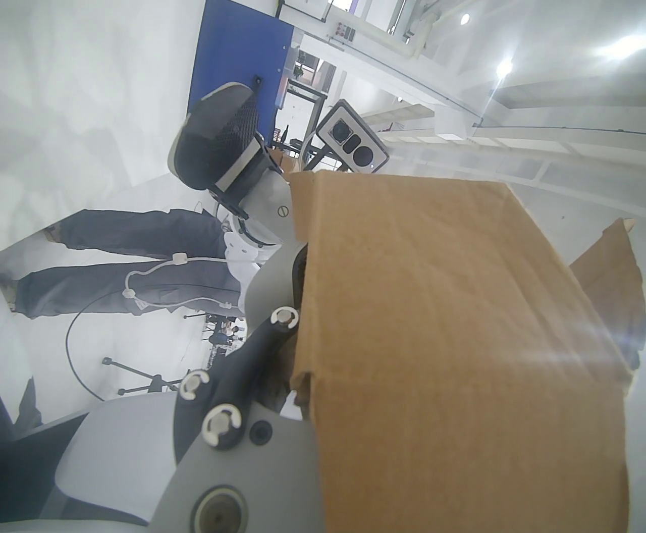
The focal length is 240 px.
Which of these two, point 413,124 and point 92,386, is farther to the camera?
point 413,124

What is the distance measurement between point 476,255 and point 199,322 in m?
5.010

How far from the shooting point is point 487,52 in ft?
13.221

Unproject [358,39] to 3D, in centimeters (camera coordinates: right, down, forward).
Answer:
(88.2, -450.0, 456.9)

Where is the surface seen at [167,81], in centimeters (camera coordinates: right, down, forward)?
(-25.0, -31.5, 39.1)

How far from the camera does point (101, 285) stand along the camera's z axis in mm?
836

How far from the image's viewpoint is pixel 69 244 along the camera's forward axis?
933mm

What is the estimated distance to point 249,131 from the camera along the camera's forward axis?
0.137 meters

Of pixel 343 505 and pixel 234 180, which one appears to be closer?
pixel 343 505

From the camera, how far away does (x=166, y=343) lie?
9.797 feet

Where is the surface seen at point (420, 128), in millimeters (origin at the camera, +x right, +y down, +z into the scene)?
(2627, -3379, 5811)

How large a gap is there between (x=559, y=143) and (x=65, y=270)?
563.0 cm

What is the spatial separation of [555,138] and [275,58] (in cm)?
492.5

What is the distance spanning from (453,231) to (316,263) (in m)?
0.049

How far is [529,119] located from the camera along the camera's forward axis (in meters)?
3.920

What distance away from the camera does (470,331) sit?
0.063 meters

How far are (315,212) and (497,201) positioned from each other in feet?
0.237

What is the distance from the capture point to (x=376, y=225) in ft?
0.269

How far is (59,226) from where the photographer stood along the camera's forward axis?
0.898 m

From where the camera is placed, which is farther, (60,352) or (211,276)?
(60,352)

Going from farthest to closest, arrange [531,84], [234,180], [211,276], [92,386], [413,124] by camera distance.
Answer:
[413,124], [531,84], [92,386], [211,276], [234,180]

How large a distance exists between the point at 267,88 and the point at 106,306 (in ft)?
3.023

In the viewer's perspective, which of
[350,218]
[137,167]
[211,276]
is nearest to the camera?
[350,218]
